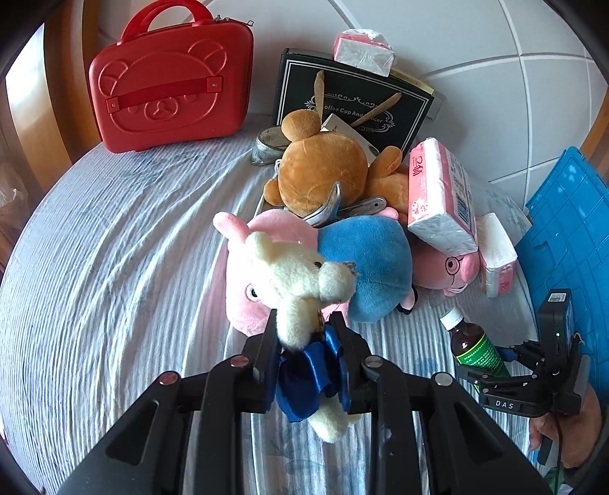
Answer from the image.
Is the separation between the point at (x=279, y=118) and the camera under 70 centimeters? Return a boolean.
True
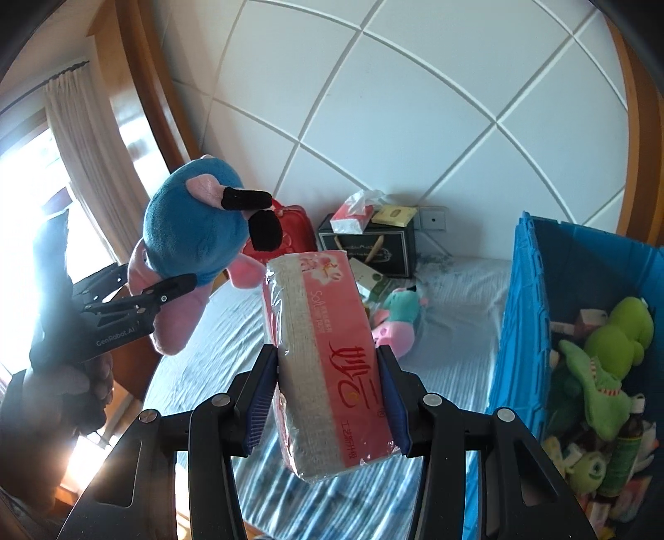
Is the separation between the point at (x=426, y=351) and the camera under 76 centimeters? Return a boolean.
True
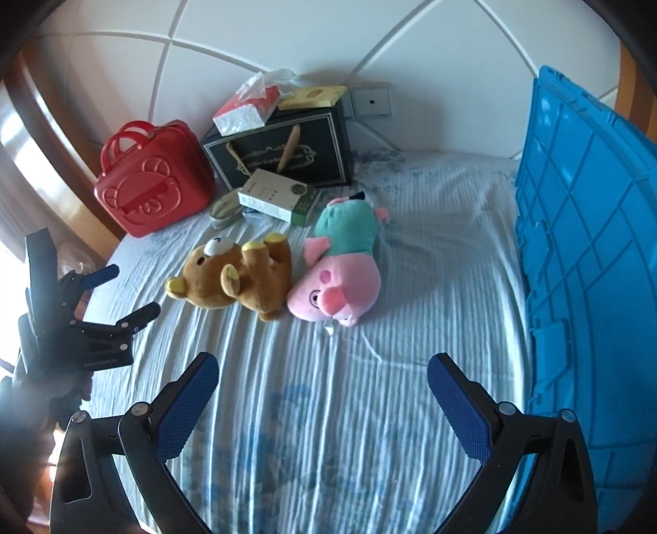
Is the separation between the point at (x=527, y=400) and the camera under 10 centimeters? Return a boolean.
False
